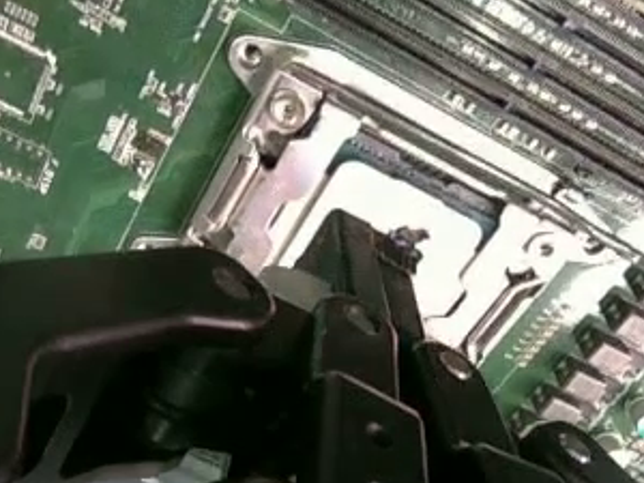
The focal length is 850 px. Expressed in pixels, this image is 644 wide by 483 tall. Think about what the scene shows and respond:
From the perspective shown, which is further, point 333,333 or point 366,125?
point 366,125

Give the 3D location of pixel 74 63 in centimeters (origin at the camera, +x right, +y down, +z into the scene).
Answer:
(-5.5, -3.9, 18.9)

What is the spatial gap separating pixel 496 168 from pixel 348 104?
3.8 centimetres

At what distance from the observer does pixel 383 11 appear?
18.1 cm

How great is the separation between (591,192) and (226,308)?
0.409 ft

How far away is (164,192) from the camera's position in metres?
0.20

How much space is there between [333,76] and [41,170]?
7.3 cm

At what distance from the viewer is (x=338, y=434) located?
0.287 ft

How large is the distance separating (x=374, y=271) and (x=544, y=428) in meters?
0.04

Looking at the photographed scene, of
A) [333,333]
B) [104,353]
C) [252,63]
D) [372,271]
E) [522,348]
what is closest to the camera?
[104,353]

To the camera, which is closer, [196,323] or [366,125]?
[196,323]

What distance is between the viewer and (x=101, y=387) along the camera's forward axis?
0.10 m

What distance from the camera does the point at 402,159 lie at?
195mm

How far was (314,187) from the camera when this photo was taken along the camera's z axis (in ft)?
0.64

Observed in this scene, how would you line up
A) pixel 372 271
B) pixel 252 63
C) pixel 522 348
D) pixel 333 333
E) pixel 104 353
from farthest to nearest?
pixel 522 348 → pixel 252 63 → pixel 372 271 → pixel 333 333 → pixel 104 353

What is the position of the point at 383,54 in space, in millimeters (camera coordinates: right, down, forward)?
(13, -40, 186)

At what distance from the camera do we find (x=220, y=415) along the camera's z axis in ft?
0.35

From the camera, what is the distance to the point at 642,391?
231 millimetres

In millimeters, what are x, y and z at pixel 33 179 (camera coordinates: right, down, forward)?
(-69, -15, 202)

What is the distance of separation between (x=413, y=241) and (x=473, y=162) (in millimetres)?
23

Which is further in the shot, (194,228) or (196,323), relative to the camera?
(194,228)

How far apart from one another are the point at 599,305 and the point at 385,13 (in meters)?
0.09

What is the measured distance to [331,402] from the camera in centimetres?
9.3
